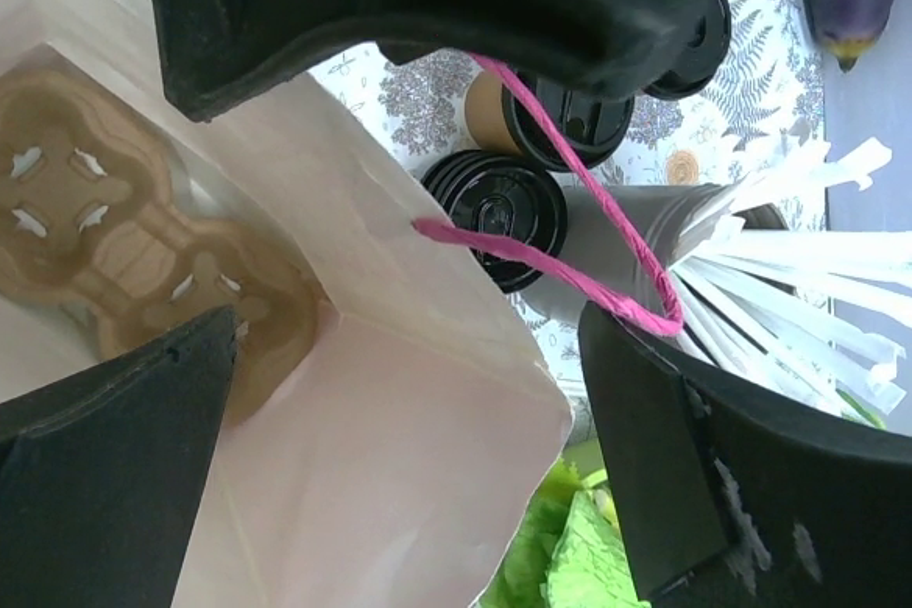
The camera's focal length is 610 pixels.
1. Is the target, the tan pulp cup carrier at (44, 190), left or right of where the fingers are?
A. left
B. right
A. left
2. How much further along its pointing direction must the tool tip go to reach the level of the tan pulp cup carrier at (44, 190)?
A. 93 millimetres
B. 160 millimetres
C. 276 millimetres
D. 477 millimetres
B. 160 millimetres
